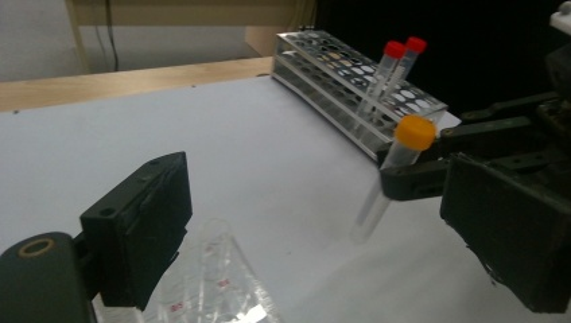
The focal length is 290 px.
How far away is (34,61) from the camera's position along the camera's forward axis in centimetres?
158.6

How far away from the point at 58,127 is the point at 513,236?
1.265 feet

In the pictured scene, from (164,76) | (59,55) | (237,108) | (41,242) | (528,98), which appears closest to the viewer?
(41,242)

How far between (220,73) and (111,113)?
21.2 centimetres

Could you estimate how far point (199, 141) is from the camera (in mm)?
339

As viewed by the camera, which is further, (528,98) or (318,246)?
(318,246)

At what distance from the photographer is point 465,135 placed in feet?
0.618

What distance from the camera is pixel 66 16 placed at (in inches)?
80.88

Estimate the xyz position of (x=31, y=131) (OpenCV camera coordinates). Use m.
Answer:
(-0.260, -0.031, 0.298)

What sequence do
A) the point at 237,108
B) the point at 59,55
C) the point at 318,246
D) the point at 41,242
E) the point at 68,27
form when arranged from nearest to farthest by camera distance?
the point at 41,242 < the point at 318,246 < the point at 237,108 < the point at 59,55 < the point at 68,27

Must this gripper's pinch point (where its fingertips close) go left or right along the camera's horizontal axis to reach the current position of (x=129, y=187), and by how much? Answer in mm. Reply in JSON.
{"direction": "left", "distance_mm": 49}

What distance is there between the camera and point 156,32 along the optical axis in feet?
7.088

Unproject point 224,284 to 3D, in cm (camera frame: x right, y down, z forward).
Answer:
(-3.3, 6.6, 15.5)

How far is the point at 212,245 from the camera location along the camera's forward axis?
0.557ft

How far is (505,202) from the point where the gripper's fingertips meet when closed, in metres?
0.060

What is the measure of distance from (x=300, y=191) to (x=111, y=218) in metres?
0.258

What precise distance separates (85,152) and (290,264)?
23.1cm

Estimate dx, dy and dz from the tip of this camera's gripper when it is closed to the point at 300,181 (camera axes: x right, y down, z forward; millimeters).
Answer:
(8, 20, 213)

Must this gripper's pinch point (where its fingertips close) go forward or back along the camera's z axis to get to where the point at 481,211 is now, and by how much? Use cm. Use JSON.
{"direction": "back", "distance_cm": 2.9}

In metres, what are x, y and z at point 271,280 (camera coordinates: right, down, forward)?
(-0.011, 0.096, 0.235)

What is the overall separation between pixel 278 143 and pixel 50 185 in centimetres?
23.1

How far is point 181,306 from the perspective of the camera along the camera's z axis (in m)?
0.144

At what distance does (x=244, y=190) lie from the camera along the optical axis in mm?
298

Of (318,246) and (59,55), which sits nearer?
(318,246)

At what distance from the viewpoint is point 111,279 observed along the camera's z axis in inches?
2.62

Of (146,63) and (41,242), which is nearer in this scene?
(41,242)

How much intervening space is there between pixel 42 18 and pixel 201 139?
7.989 ft
